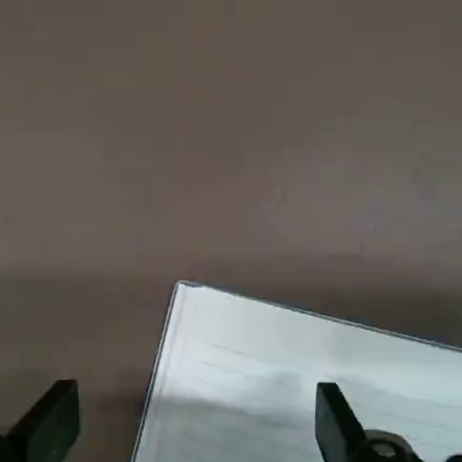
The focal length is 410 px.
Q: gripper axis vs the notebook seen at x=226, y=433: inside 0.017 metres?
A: no
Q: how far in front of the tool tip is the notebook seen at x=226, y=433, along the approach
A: 0.011 metres
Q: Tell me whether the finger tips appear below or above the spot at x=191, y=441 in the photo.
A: above
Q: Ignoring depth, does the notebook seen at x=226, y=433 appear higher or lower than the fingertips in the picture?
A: lower
